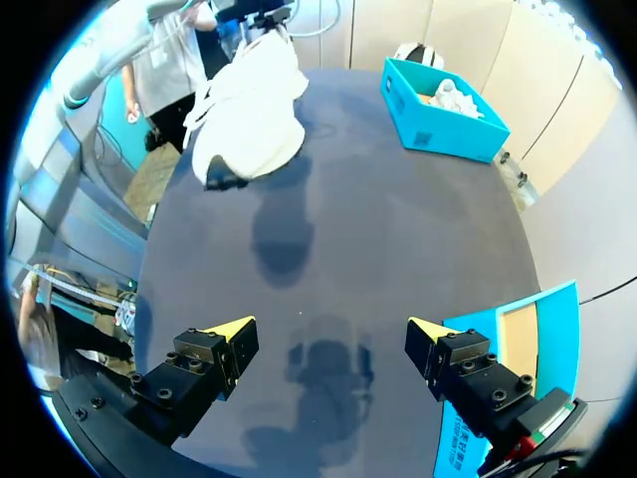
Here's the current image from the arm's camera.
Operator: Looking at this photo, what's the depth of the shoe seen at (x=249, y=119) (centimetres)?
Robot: Roughly 11.9 centimetres.
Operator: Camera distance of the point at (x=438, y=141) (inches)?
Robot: Roughly 17.1 inches.
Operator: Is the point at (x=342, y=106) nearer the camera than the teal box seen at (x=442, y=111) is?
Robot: No.
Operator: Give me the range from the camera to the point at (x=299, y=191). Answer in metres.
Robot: Roughly 0.411 metres.
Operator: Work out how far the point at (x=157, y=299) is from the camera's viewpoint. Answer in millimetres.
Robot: Roughly 316 millimetres.
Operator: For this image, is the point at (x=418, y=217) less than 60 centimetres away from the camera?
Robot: Yes.
